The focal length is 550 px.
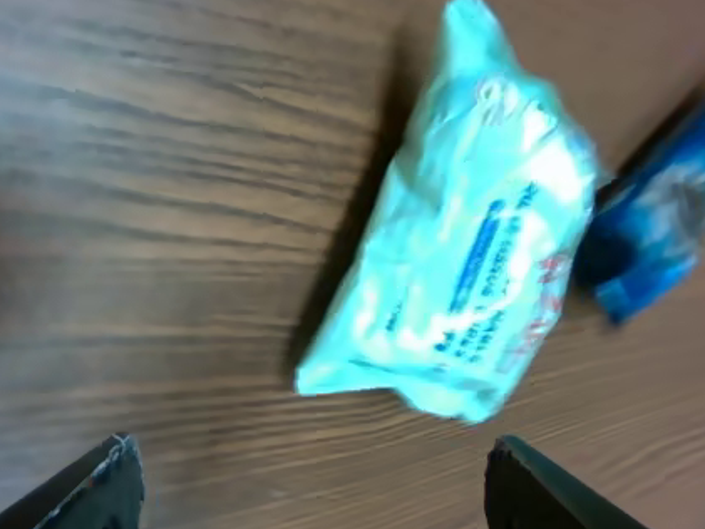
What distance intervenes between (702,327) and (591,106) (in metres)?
0.202

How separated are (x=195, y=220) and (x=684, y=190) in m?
0.226

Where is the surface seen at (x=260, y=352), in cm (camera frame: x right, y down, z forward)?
(-3.0, 2.8, 17.4)

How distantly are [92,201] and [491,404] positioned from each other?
14.7 centimetres

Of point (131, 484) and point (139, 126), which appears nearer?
point (131, 484)

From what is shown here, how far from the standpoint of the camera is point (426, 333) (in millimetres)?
171

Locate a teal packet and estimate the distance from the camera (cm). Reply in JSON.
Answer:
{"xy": [459, 283], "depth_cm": 17.0}

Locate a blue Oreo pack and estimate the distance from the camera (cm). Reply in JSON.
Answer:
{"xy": [694, 191], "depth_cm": 26.3}

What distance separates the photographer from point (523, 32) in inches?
9.63

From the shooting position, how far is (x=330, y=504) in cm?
19.8

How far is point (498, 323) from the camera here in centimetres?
17.9

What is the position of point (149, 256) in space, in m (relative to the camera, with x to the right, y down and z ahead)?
(-0.057, -0.002, 0.149)

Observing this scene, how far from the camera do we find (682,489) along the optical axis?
0.392m

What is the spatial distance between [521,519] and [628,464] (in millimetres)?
306

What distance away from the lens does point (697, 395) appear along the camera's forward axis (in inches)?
15.56

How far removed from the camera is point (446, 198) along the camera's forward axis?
0.532 feet

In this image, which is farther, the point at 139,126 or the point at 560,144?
the point at 560,144

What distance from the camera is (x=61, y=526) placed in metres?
0.064

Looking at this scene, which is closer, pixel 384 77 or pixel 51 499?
pixel 51 499
